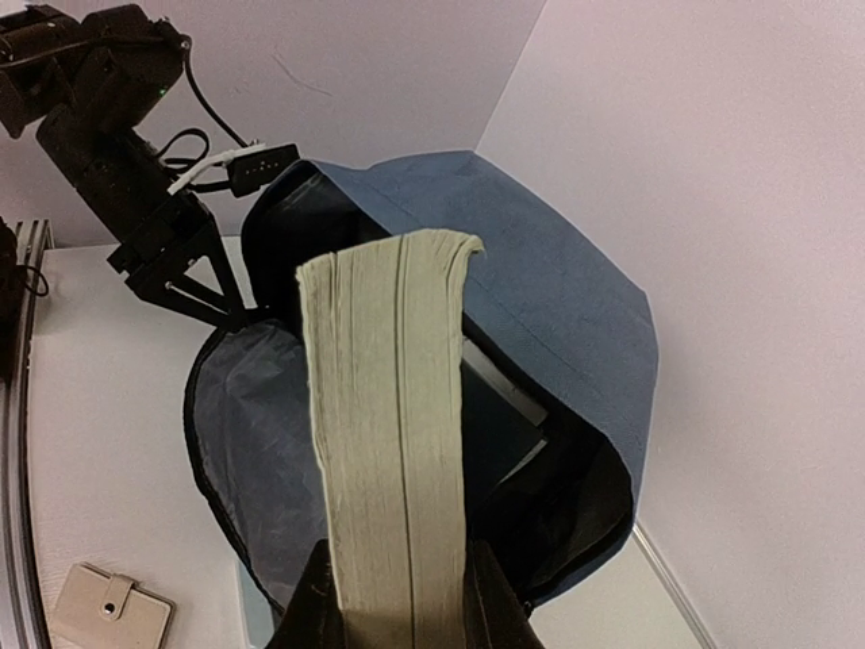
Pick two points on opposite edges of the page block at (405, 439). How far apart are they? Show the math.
Real size: about 2.7 cm
Edges: (312, 439), (461, 439)
Apparent size = 461 - 312 = 149 px
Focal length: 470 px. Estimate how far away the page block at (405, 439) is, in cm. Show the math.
Distance = focal length * real size / apparent size = 470 * 2.7 / 149 = 8.5 cm
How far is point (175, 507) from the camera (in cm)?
40.3
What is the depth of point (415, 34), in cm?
62.6
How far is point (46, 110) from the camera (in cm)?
20.8
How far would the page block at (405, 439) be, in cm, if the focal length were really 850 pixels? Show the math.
Distance = focal length * real size / apparent size = 850 * 2.7 / 149 = 15.4 cm
